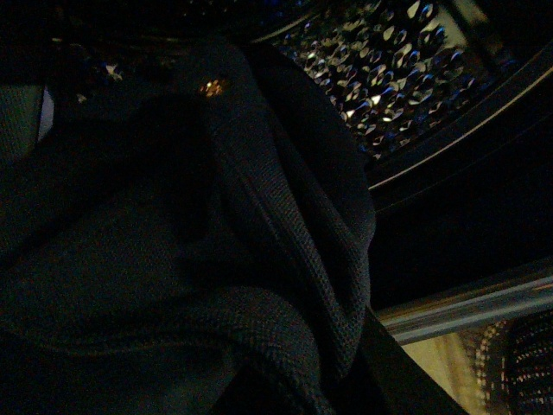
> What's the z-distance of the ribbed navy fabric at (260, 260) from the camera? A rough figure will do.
about 0.07m
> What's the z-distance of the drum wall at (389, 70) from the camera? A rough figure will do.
about 0.42m
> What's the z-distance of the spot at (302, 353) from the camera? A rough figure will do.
about 0.06m
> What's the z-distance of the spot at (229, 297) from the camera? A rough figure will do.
about 0.07m
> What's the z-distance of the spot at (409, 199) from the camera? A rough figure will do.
about 0.26m
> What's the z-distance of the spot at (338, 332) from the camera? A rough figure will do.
about 0.07m
